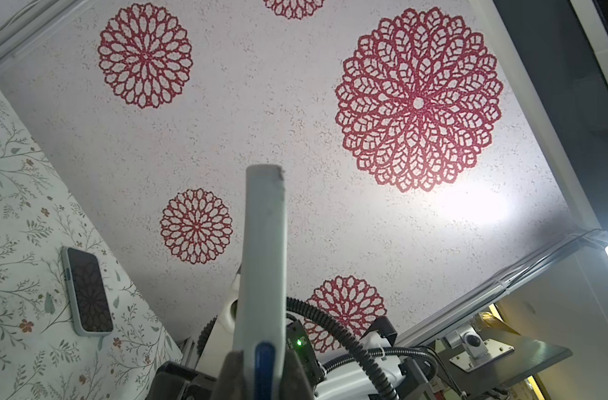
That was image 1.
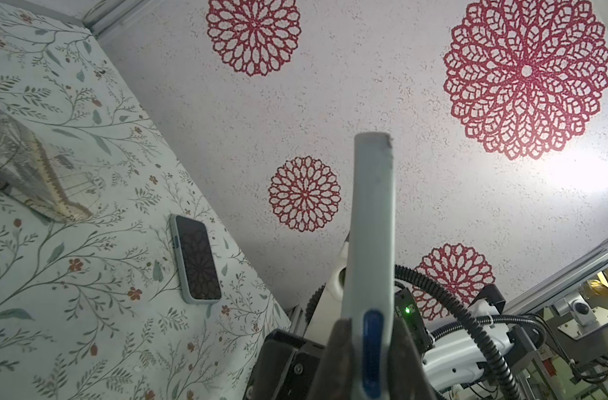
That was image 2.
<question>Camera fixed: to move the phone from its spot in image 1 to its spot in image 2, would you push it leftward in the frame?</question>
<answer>no</answer>
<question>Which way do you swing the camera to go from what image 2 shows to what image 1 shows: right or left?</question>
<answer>right</answer>
